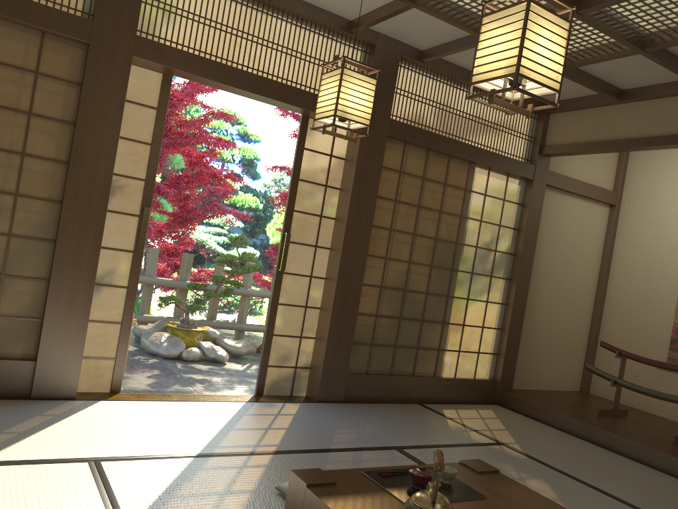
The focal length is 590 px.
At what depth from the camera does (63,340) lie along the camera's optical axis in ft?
12.1

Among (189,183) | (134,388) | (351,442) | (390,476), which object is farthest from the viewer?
(189,183)

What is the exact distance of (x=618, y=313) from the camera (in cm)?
634

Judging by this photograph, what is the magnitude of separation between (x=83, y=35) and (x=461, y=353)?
4.07 m

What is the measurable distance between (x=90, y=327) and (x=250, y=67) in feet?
7.01

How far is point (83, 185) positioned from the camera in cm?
367

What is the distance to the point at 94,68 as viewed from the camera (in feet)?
12.0

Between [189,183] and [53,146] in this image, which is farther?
[189,183]

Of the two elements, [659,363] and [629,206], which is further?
[629,206]

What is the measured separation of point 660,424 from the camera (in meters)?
5.41

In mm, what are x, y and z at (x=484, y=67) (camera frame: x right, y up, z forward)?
(507, 647, 2039)

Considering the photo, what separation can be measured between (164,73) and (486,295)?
11.5 feet

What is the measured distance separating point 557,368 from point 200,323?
159 inches

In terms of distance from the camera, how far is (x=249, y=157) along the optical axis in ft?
35.6

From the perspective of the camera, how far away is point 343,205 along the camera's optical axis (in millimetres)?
4756

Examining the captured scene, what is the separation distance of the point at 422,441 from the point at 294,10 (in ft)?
10.6

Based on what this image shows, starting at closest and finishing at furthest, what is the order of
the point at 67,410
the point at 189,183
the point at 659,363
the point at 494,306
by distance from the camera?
the point at 67,410
the point at 659,363
the point at 494,306
the point at 189,183

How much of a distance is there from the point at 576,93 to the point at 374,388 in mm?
3225

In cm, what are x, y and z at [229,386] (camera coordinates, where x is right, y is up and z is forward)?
(-96, -115, 513)

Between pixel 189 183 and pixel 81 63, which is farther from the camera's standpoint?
pixel 189 183

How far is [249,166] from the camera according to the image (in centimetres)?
1086

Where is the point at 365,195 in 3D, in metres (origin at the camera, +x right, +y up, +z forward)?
(0.22, 0.47, 4.76)

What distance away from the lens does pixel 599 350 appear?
647cm
